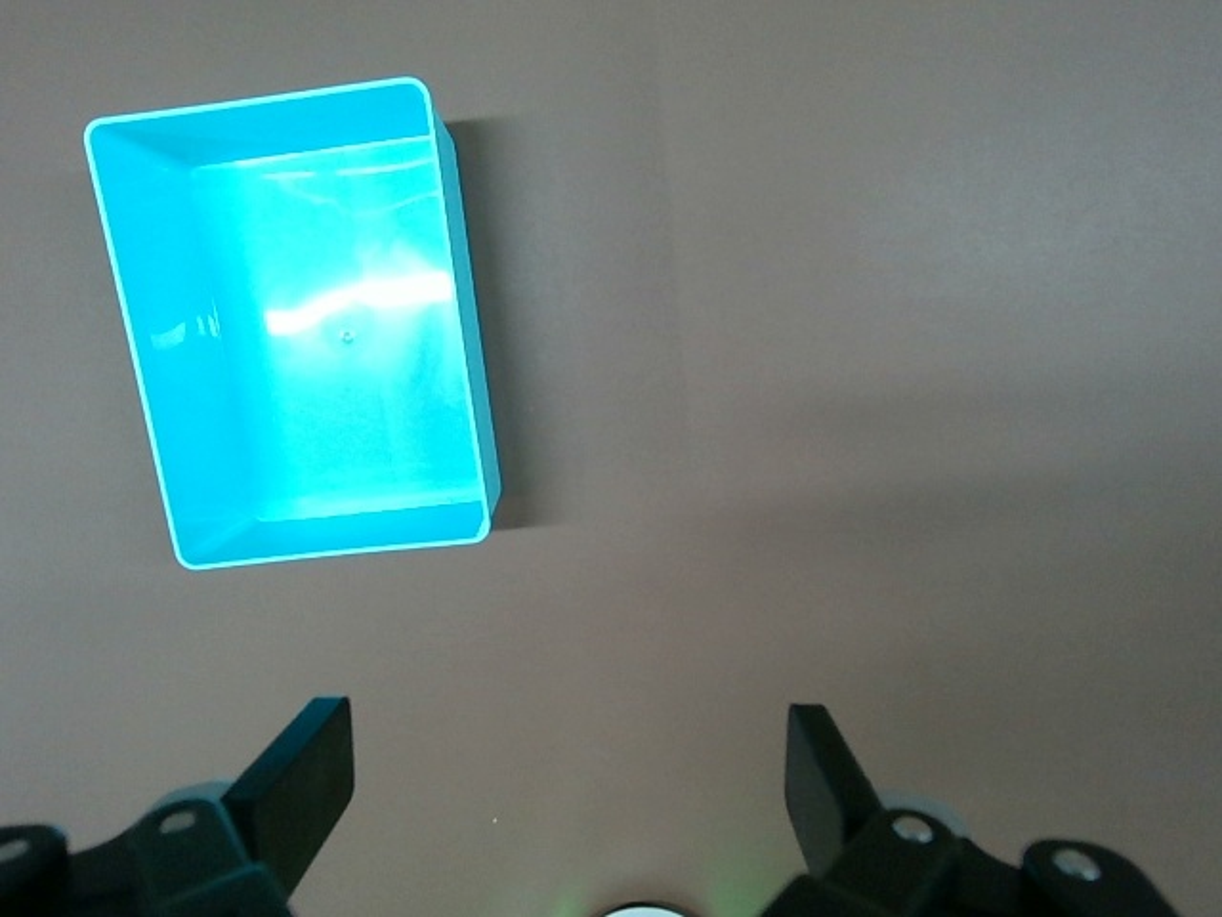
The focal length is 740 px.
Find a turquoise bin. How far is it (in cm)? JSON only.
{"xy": [134, 344], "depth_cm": 52.5}
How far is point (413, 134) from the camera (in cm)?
58.3
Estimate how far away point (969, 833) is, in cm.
68.2
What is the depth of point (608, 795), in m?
0.69
